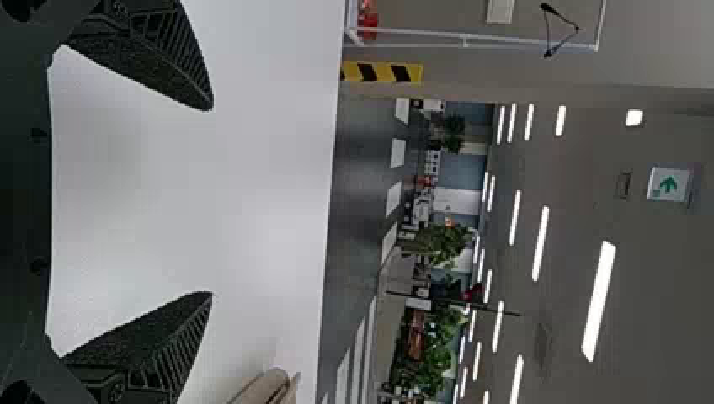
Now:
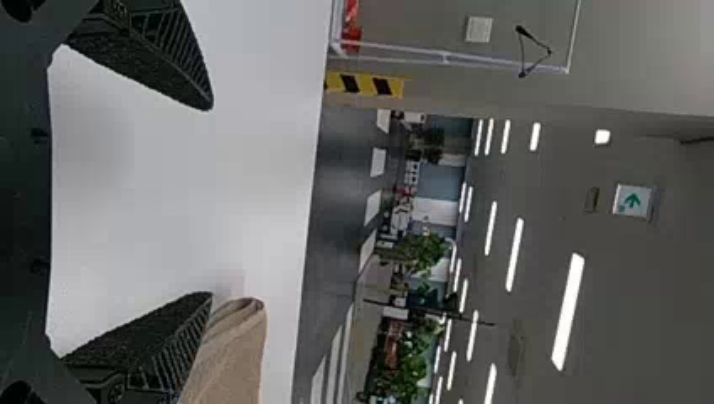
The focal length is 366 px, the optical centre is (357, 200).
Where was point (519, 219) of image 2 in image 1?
[545, 207]
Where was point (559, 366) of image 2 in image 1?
[590, 357]
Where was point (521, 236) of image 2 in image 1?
[547, 225]
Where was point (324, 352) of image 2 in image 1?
[347, 345]
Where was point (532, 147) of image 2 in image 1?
[558, 132]
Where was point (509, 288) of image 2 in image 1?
[535, 278]
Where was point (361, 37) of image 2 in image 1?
[378, 24]
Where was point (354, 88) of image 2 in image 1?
[372, 76]
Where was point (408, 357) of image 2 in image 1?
[432, 348]
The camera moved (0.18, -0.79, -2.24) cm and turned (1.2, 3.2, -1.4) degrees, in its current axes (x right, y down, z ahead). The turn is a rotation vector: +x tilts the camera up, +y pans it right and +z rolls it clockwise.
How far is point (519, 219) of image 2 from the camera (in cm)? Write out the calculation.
In image 1: (545, 207)
Lens distortion: small
With the camera's turn undone = (545, 207) rotated by (-1.2, -3.2, 1.4) degrees = (520, 219)
Shift in x = 520 - 519 = 1 px, too small to triangulate
Depth: about 619.9 cm
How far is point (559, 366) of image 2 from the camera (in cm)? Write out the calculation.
In image 1: (590, 357)
Lens distortion: small
With the camera's turn undone = (590, 357) rotated by (-1.2, -3.2, 1.4) degrees = (560, 366)
Shift in x = 560 - 559 = 1 px, too small to triangulate
Depth: about 381.7 cm
